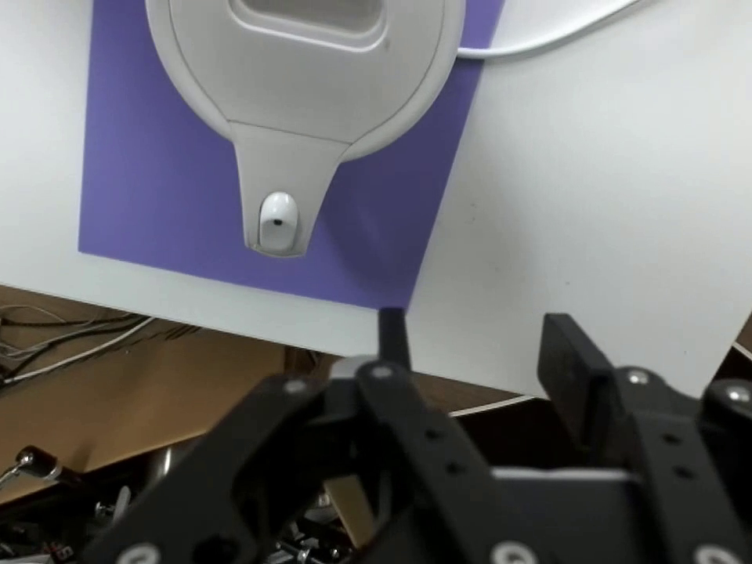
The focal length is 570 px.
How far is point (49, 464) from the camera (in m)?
0.75
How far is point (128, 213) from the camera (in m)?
0.42
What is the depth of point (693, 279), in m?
0.48
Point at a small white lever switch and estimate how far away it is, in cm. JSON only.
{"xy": [278, 221], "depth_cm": 25.9}
